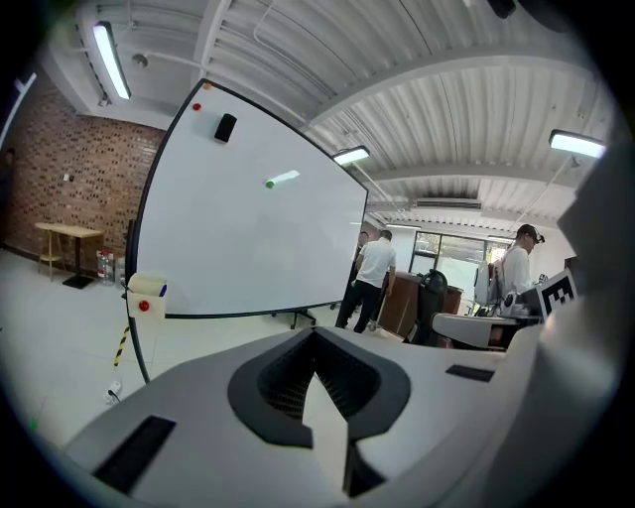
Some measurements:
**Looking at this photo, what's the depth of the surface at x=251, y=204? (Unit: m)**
It's 0.56 m away.

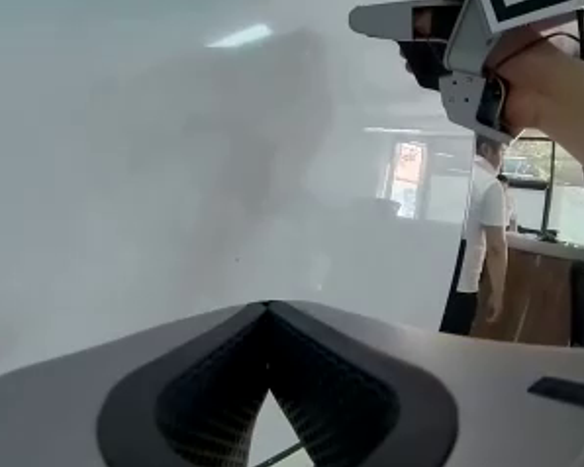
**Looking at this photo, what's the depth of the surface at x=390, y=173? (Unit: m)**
It's 0.45 m away.

